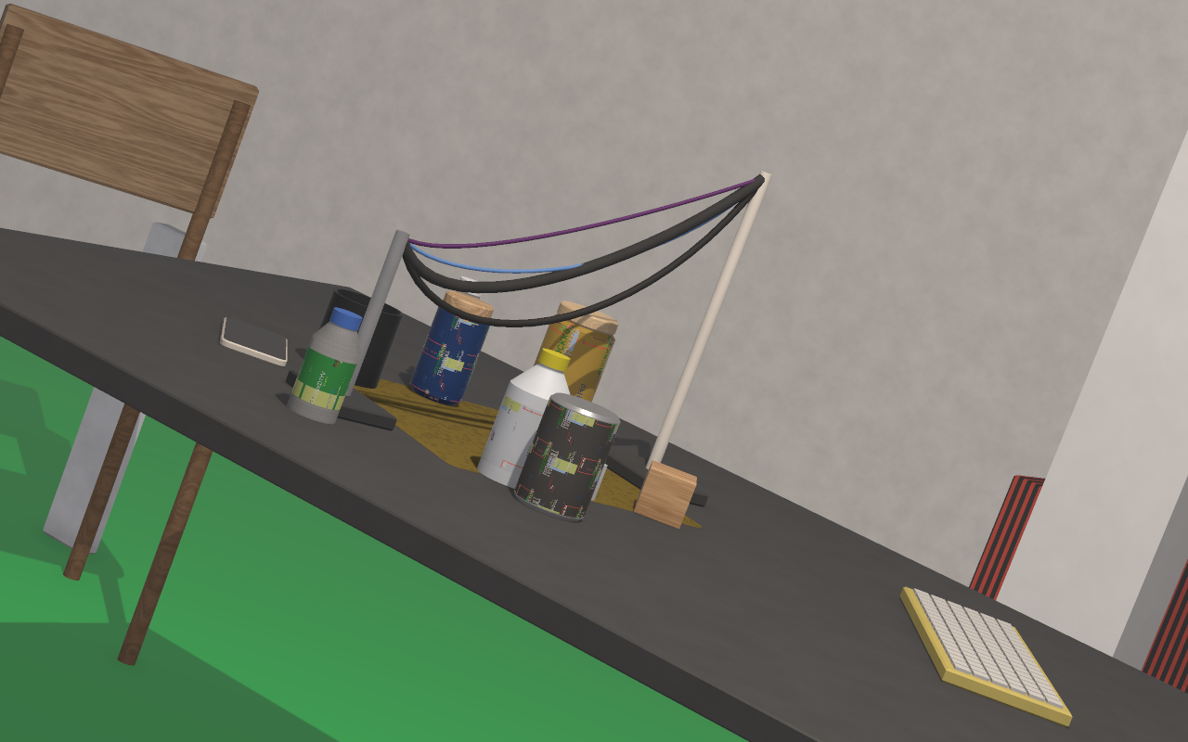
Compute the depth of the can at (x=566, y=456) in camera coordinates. 2.83 m.
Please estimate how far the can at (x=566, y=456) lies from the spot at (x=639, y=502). 0.21 m.
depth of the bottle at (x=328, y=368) 2.86 m.
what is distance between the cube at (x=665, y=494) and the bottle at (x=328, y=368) 0.40 m.
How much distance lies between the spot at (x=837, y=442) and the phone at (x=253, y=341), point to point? 3.63 m.
